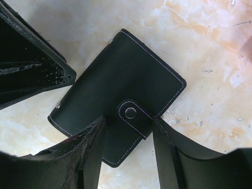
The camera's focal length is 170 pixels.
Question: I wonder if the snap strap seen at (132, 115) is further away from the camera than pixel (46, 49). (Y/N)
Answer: Y

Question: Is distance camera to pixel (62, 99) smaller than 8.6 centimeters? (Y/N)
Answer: N

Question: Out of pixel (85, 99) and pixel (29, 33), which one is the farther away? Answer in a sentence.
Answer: The more distant is pixel (85, 99).

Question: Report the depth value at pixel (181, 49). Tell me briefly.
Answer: Around 16.1 centimeters.

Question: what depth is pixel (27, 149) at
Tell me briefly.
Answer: Estimated at 17.1 centimeters.

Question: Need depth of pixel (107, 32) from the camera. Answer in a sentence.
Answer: Pixel (107, 32) sits about 15.9 centimeters away.

